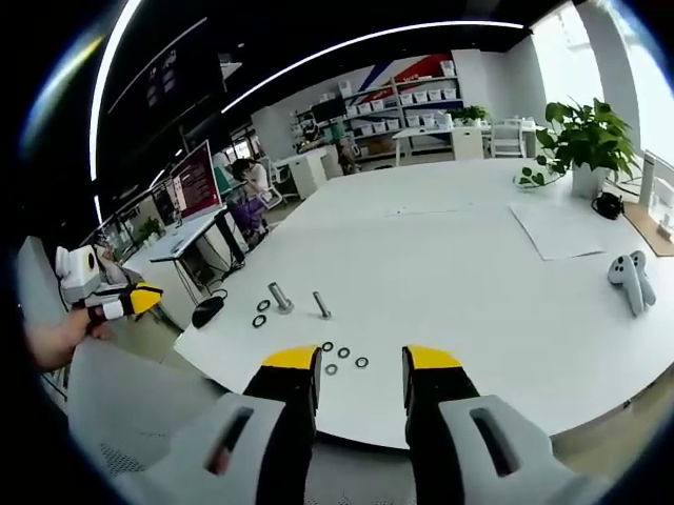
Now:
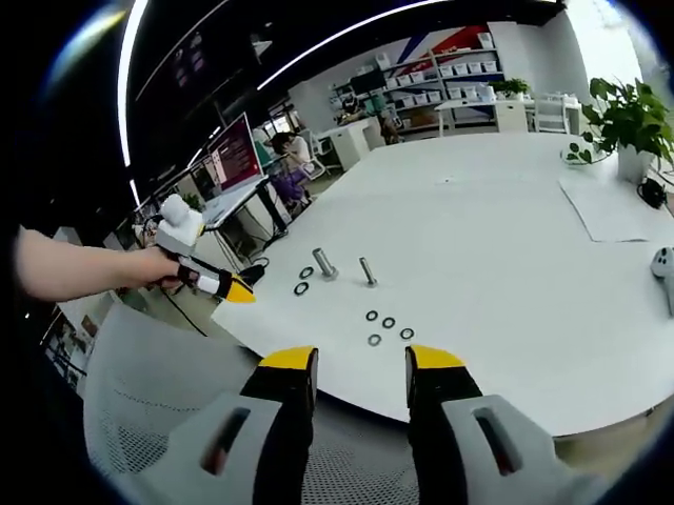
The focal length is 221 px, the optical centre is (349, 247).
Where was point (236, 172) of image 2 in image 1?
[196, 200]
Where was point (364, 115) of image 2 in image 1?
[323, 142]
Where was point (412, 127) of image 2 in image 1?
[369, 155]
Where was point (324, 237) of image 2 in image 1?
[280, 270]
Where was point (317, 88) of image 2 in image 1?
[279, 114]
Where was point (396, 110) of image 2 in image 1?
[354, 139]
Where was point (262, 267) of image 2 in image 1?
[221, 299]
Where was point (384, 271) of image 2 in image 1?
[338, 304]
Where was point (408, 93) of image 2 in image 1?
[367, 121]
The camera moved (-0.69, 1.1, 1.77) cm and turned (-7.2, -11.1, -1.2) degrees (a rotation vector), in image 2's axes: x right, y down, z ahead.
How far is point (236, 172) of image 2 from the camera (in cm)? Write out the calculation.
Match in image 1: (196, 200)
Lens distortion: too large to triangulate
Estimated depth ≈ 79.9 cm
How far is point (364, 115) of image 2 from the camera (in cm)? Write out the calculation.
Match in image 1: (323, 142)
Lens distortion: too large to triangulate
Estimated depth ≈ 428.5 cm
